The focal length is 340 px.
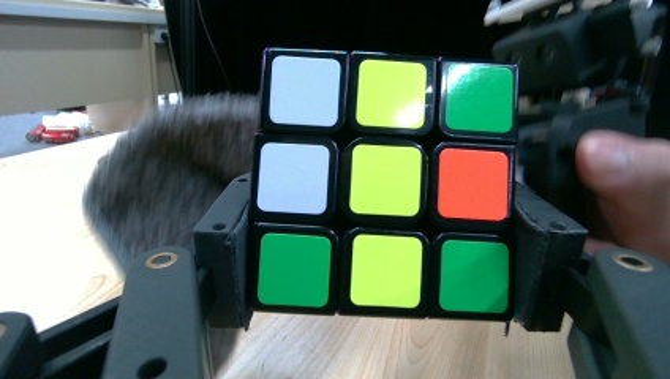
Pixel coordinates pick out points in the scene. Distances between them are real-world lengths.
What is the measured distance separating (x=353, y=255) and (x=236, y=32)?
4.653 ft

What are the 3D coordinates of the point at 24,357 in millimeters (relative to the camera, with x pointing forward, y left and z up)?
(54, 49, -27)

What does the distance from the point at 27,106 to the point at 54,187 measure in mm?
1315

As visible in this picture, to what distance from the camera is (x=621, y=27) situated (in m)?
0.136

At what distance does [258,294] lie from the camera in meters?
0.084

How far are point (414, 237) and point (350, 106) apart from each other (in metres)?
0.035

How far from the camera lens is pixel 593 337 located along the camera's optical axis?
65 mm

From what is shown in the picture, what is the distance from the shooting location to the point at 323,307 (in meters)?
0.083

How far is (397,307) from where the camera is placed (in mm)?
83

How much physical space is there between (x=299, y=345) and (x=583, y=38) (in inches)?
8.94

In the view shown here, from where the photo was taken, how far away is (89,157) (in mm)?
409

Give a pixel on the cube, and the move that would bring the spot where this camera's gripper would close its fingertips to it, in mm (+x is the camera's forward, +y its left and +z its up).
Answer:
(387, 190), offset (-30, -3, 6)

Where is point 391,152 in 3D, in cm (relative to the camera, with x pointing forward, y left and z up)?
(8.2, -1.4, 0.9)

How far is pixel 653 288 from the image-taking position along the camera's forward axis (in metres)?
0.059

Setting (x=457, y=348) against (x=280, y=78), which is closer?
(x=280, y=78)

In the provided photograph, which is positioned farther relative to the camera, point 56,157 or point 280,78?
point 56,157

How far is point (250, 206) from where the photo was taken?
0.273ft
